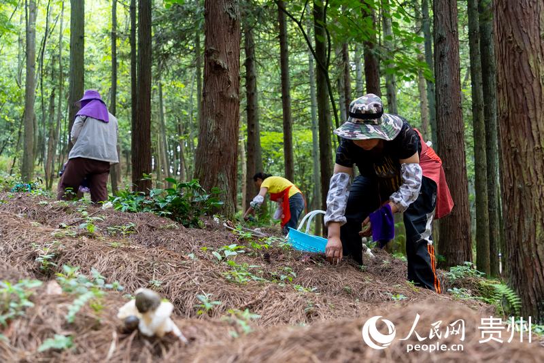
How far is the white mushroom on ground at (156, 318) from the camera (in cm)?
159.4
